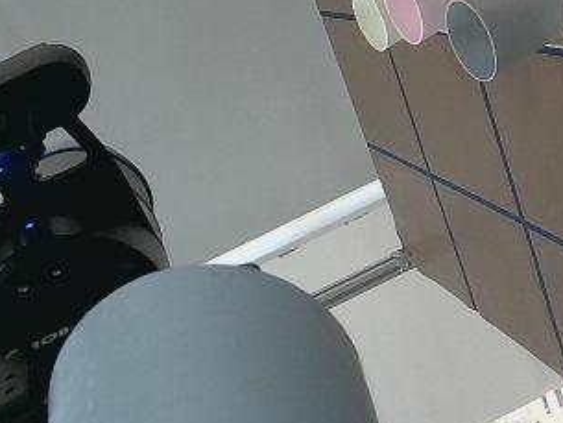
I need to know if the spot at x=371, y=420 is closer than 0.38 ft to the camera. no
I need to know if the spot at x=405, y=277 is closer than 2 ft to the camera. no
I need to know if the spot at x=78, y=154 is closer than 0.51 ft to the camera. no
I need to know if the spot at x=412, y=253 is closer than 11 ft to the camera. yes
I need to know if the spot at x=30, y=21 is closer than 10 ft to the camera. yes
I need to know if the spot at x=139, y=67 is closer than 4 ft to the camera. no
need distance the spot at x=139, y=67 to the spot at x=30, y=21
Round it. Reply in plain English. Close to 1 ft.
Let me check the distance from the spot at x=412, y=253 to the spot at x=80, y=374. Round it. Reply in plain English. Close to 5 ft.
